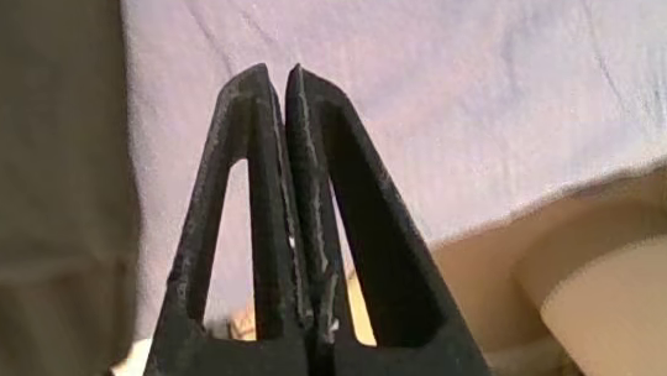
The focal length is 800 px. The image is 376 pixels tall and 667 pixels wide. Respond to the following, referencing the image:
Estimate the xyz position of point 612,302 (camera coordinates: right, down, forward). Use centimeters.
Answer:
(41.0, 16.7, 130.7)

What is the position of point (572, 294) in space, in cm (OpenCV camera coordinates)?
(36.8, 16.4, 136.0)

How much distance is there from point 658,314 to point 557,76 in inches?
38.18

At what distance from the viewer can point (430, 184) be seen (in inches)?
15.55

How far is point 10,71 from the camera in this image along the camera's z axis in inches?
10.32

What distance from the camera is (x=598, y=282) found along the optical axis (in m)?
1.330

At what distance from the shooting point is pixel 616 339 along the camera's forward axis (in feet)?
4.216

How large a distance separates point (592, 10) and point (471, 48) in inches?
2.35

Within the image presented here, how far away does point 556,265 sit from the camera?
1.389 m

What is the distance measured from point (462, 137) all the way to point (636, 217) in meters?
1.097

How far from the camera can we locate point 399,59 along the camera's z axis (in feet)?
1.149

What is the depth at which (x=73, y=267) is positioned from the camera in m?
0.316

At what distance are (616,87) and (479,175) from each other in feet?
0.257

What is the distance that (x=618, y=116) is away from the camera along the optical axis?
41.7 centimetres

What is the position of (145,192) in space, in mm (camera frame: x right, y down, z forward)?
(-82, 2, 339)

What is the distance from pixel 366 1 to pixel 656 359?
104.7 centimetres

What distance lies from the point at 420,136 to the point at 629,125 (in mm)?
117

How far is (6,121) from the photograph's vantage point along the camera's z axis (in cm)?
27.1
